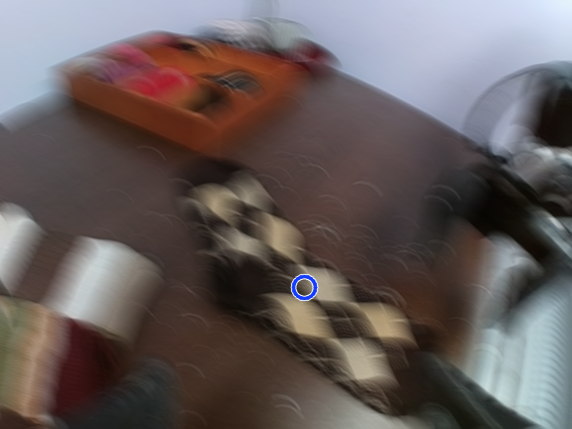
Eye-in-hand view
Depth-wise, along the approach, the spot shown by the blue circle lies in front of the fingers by 13 cm.
